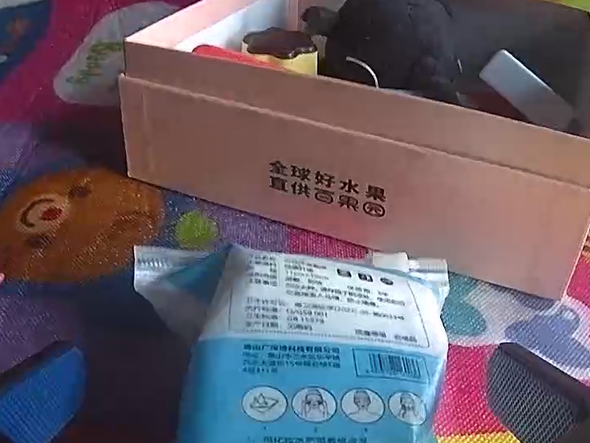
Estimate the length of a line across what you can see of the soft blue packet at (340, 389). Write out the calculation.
True span ≈ 5.2 cm
Edges: (184, 393), (438, 388)
Span in pixels = √((438 - 184)² + (393 - 388)²) = 254 px
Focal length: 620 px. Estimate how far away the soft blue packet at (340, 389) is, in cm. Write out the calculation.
Depth = focal length · true span / span in pixels = 620 · 5.2 / 254 = 12.7 cm
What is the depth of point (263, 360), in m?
0.12
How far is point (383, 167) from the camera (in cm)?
23.3
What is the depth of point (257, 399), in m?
0.12
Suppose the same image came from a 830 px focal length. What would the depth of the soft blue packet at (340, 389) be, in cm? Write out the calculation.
Depth = focal length · true span / span in pixels = 830 · 5.2 / 254 = 17.0 cm
